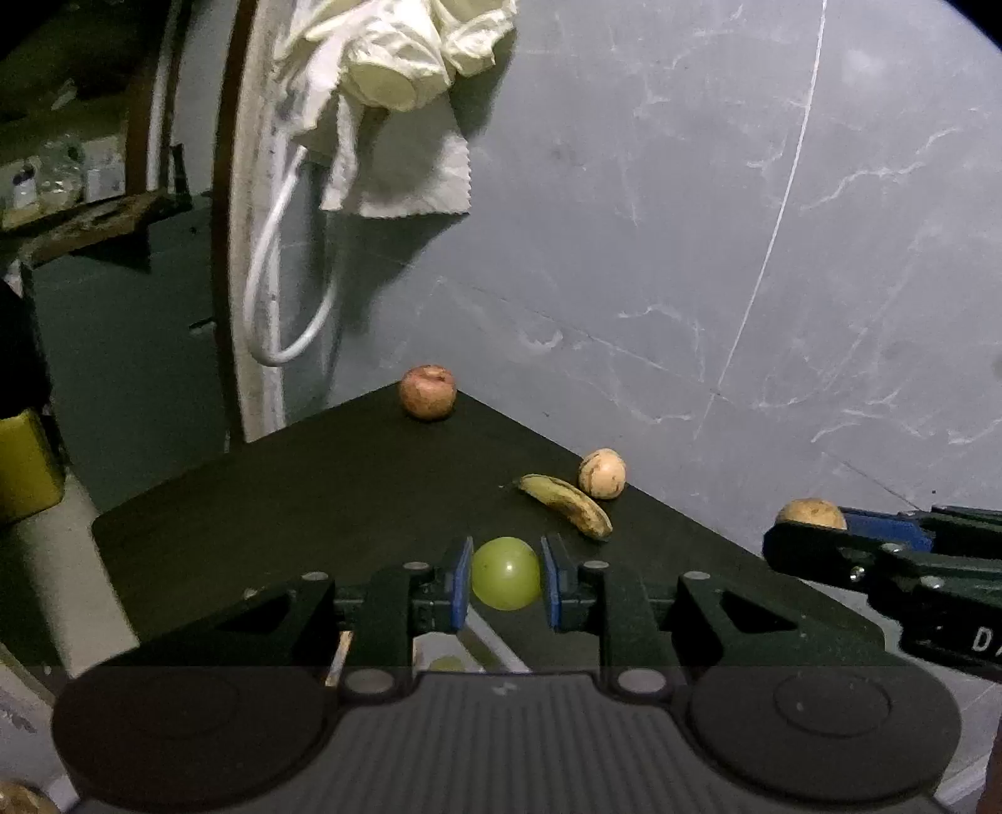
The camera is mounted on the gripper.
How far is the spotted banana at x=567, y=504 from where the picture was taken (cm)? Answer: Maybe 44.0 cm.
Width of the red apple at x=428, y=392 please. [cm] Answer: 6.6 cm, roughly.
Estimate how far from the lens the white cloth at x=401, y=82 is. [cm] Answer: Approximately 34.6 cm.
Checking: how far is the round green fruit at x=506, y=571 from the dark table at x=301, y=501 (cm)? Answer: Approximately 31.8 cm.
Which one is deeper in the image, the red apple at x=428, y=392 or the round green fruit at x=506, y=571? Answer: It's the red apple.
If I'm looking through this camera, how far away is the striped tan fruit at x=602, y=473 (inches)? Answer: 18.4 in from the camera.
